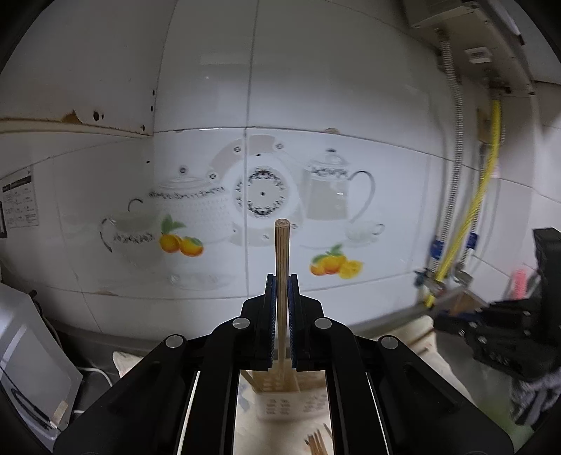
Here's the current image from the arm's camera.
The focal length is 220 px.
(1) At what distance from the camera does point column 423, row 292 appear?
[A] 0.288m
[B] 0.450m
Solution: [B] 0.450m
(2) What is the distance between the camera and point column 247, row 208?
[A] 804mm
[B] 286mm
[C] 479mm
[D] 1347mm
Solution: [B] 286mm
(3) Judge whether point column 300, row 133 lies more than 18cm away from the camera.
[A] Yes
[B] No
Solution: [A] Yes
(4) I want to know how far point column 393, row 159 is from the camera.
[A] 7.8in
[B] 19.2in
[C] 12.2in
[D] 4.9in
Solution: [C] 12.2in
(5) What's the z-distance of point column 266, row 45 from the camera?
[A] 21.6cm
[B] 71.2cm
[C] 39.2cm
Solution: [A] 21.6cm
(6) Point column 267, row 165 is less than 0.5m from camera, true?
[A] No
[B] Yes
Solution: [B] Yes
